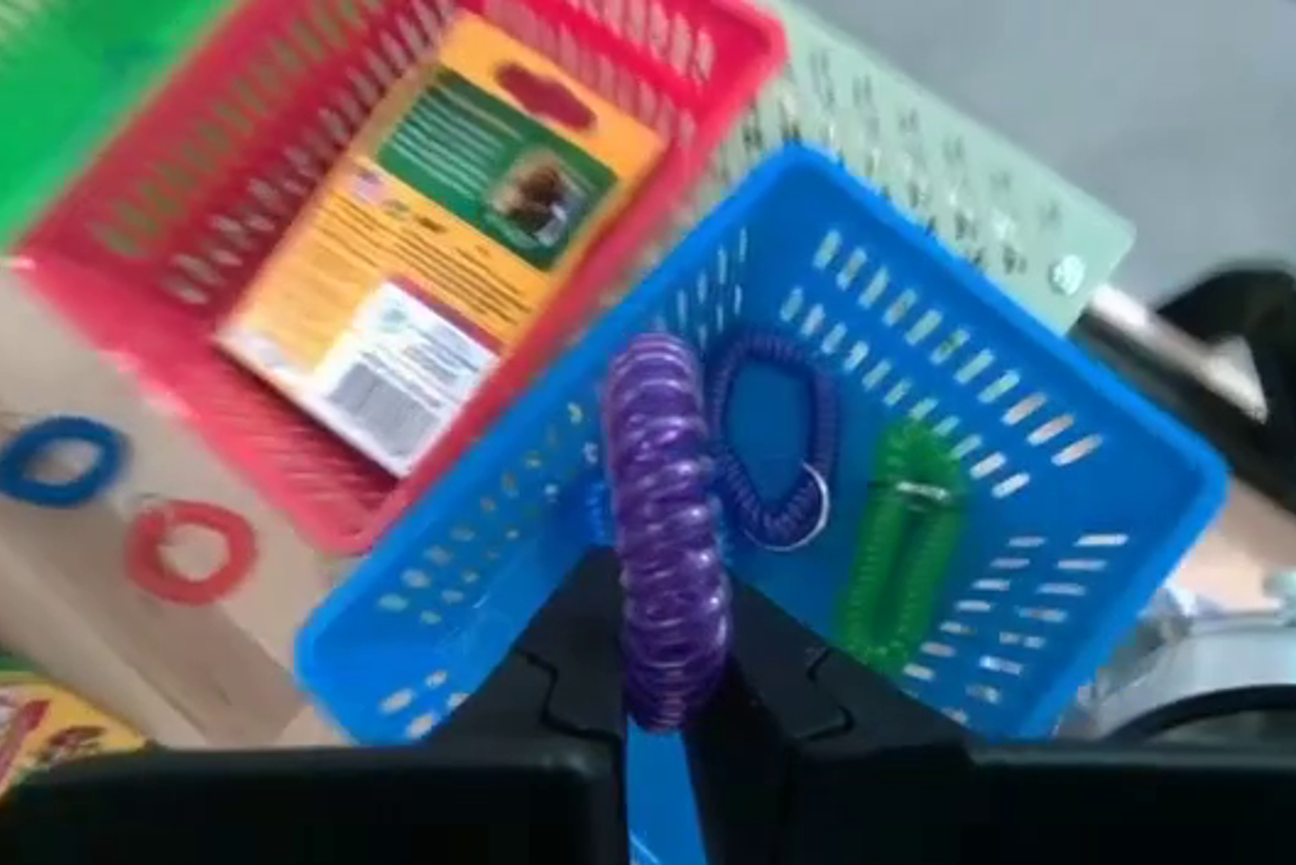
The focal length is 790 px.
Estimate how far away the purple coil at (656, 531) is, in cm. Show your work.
True size ≈ 1.0 cm
Edges: (617, 535), (720, 526)
Apparent size = √((720 − 617)² + (535 − 526)²) = 103 px
Distance from the camera = focal length × true size ÷ apparent size = 790 × 1.0 ÷ 103 = 7.7 cm
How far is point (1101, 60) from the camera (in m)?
1.26
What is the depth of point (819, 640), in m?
0.08
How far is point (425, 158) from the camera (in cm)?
21.8
